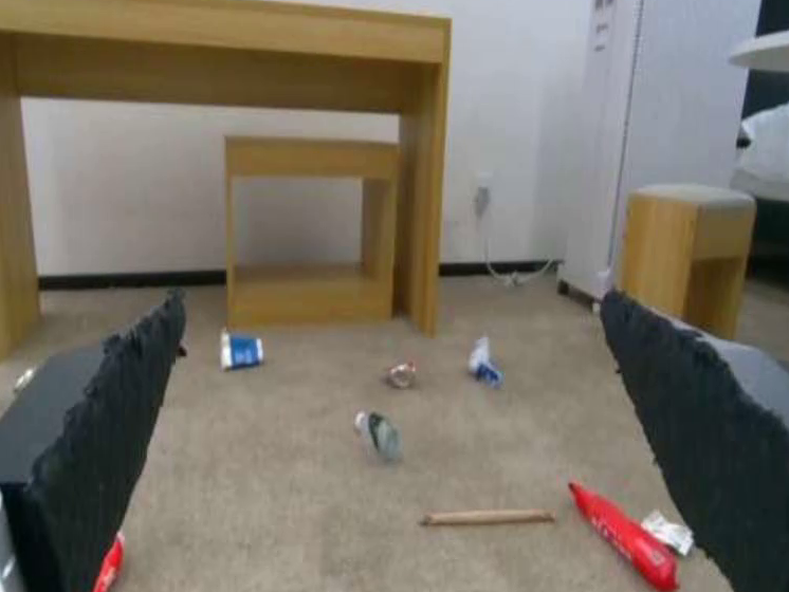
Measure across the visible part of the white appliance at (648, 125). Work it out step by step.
Real size ≈ 57.7 cm
Endpoints: (583, 117), (736, 136)
Size in pixels = √((736 - 583)² + (136 - 117)²) = 154 px
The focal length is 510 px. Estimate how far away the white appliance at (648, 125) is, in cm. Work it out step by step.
Depth = focal length · real size / size in pixels = 510 · 57.7 / 154 = 191.1 cm
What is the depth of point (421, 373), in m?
1.472
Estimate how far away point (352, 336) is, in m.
1.690
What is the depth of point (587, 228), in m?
2.047
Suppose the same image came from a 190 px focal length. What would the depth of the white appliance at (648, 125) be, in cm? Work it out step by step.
Depth = focal length · real size / size in pixels = 190 · 57.7 / 154 = 71.2 cm
